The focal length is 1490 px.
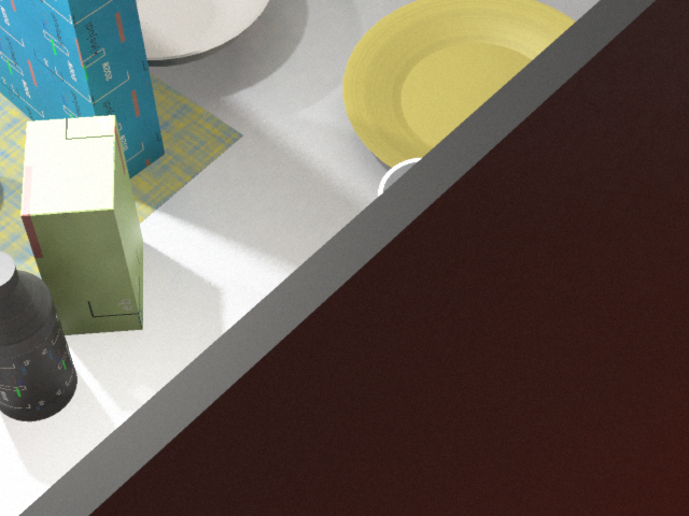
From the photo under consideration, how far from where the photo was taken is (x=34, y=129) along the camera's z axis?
103.4cm

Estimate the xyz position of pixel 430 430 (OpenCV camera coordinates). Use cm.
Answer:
(4.7, 9.5, 81.6)

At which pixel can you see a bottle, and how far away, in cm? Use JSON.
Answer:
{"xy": [17, 339], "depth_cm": 98.7}

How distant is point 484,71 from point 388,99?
0.291ft

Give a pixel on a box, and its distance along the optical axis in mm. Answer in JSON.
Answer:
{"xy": [84, 224], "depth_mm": 1003}

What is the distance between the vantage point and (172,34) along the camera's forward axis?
4.218ft

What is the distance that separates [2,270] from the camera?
968 mm

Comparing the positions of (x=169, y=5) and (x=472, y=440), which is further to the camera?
(x=169, y=5)

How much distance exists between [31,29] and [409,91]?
318mm

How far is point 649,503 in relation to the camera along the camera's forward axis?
1.464 m

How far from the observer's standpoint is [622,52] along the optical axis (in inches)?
28.32

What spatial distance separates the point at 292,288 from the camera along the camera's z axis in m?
0.620

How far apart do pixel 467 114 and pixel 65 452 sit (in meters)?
0.429

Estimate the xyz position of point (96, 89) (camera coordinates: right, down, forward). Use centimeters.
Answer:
(-18.3, -12.4, 109.9)

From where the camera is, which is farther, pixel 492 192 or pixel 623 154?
pixel 623 154

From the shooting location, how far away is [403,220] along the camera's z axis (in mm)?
640

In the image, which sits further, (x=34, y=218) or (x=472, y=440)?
(x=34, y=218)

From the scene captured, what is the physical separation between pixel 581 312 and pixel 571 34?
0.256m

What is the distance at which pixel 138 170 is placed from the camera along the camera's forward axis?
1.198 meters
